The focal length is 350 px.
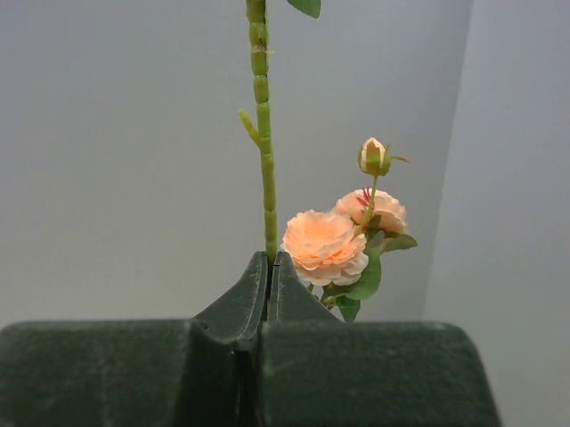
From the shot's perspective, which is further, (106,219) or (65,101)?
(106,219)

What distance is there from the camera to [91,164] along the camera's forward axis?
1.726 ft

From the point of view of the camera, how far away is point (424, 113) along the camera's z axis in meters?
0.57

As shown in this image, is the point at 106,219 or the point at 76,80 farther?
the point at 106,219

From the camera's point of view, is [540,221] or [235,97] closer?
[540,221]

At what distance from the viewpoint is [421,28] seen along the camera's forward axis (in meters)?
0.53

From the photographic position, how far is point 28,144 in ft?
1.65

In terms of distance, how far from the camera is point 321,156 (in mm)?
571

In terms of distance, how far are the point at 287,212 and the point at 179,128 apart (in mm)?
216

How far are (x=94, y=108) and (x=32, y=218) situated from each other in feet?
0.66

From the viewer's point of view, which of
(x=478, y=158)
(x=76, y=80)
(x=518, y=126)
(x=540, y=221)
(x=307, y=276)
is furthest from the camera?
(x=478, y=158)

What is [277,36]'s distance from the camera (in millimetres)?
507

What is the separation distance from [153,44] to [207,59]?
7.6 cm

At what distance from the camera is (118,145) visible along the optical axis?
52.3cm

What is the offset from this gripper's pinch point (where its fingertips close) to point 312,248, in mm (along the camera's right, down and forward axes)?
(26, 7, 127)

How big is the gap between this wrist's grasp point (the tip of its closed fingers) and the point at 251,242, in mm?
458

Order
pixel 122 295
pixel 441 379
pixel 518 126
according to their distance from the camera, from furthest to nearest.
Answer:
1. pixel 122 295
2. pixel 518 126
3. pixel 441 379

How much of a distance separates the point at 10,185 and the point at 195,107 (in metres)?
0.30

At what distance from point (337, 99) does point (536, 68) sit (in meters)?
0.26

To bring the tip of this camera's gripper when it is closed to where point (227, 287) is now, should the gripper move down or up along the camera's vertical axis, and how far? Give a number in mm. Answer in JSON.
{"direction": "down", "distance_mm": 109}

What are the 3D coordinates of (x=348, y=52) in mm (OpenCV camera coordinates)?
(93, -248, 527)

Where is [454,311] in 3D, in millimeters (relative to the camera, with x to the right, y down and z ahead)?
(282, 163, 586)

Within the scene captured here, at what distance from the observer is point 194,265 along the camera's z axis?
601 mm

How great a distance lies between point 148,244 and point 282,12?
1.357ft

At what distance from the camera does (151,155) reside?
21.06 inches

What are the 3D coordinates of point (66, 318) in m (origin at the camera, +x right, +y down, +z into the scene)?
(-0.379, 0.176, 0.593)

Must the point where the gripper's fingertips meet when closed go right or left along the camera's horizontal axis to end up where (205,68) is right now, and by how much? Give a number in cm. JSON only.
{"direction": "left", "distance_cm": 11.4}
